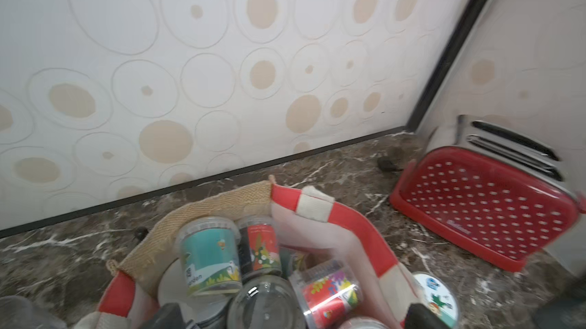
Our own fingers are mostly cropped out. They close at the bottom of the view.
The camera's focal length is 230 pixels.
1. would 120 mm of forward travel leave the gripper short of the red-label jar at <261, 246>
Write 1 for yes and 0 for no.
1
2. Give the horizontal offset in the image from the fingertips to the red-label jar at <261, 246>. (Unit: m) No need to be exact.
left: 0.04 m
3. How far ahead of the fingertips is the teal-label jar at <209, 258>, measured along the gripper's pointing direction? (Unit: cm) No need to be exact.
roughly 11 cm
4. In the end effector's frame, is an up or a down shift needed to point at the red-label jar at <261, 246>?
down
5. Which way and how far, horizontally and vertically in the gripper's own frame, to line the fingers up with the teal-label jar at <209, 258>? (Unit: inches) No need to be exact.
left: 3 in, down: 3 in
